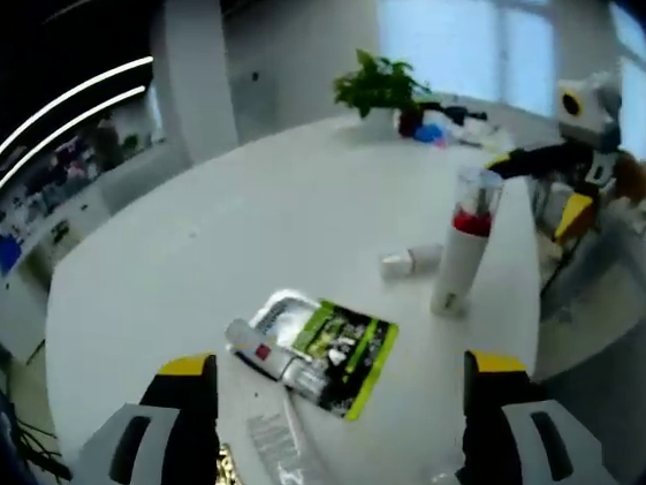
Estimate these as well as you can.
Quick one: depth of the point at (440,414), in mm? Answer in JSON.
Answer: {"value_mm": 163}
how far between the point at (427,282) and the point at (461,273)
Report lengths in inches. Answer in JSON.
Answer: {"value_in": 3.7}
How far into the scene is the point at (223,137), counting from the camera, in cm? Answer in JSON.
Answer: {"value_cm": 248.1}
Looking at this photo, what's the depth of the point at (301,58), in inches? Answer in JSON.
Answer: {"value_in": 84.5}
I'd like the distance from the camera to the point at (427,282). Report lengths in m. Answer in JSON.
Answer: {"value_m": 0.293}
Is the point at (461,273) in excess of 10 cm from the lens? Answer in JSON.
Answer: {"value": true}
